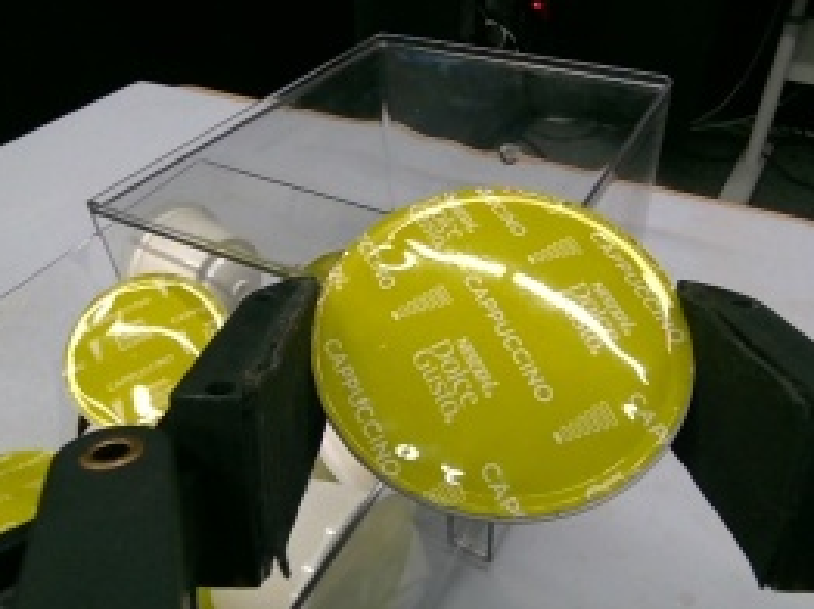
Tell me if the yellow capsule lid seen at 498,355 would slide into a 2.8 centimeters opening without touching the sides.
No.
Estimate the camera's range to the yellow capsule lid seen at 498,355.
8.1 centimeters.
